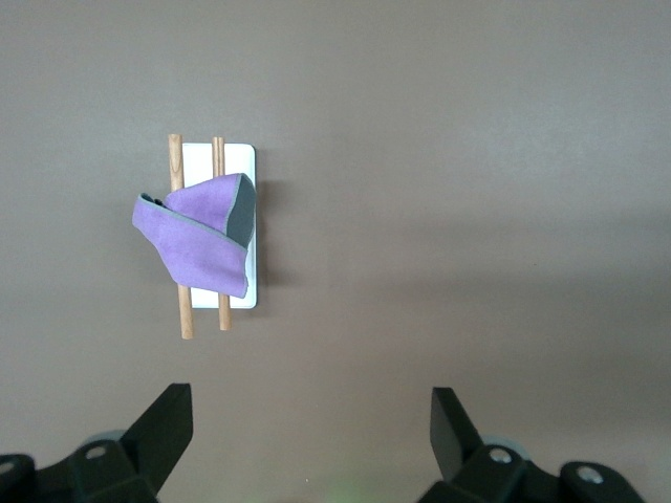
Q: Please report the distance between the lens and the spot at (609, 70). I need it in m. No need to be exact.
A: 0.58 m
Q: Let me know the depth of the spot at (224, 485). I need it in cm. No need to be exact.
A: 67 cm
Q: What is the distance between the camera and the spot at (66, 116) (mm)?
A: 563 mm
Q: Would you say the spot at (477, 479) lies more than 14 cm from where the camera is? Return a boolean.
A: false
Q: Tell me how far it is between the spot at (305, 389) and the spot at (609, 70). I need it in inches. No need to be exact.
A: 26 in
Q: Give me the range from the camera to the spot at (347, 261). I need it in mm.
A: 612 mm
